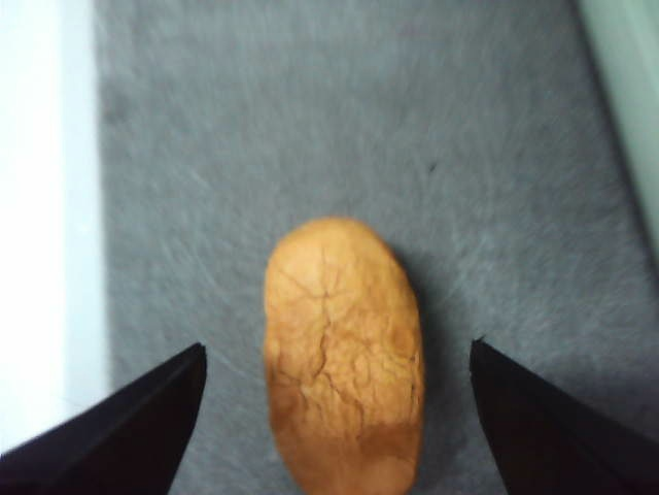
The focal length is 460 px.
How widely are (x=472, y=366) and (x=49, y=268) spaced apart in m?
0.175

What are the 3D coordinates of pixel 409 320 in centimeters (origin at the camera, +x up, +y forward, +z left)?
(-2.3, 14.7, -2.3)

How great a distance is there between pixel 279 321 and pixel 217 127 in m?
0.104

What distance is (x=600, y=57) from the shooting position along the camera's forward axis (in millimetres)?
178

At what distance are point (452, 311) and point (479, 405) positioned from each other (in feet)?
0.233

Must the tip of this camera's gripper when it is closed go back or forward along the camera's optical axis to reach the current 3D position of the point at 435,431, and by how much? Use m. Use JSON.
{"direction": "forward", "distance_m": 0.052}

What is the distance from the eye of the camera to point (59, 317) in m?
0.192

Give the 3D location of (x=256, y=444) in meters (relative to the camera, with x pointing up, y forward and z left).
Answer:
(-0.076, 0.177, 0.031)

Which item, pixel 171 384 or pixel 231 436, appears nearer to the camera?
pixel 171 384

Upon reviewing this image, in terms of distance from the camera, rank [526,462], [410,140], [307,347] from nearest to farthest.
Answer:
[526,462], [307,347], [410,140]

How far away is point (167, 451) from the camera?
0.100m

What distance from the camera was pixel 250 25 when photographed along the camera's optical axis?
0.216 metres

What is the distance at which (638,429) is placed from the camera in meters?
0.172

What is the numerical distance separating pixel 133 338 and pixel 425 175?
0.451 feet

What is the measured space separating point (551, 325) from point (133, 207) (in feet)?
0.584

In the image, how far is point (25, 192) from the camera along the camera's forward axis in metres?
0.205

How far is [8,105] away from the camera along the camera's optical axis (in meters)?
0.214

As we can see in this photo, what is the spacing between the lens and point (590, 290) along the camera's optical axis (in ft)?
0.600

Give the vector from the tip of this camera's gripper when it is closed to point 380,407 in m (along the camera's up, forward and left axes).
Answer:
(-0.017, 0.012, -0.011)

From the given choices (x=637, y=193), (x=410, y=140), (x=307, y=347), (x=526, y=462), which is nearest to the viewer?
(x=526, y=462)

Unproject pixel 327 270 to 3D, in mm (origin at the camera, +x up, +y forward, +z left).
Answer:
(-8, 145, 3)

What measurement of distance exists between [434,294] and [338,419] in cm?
7.1

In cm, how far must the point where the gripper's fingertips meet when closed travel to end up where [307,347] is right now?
1.9

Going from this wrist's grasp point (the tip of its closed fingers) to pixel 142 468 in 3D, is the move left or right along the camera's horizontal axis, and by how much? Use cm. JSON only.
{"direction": "left", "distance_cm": 3.9}

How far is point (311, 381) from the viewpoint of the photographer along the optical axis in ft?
0.447

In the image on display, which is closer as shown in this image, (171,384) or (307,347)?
(171,384)

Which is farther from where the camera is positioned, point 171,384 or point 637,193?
point 637,193
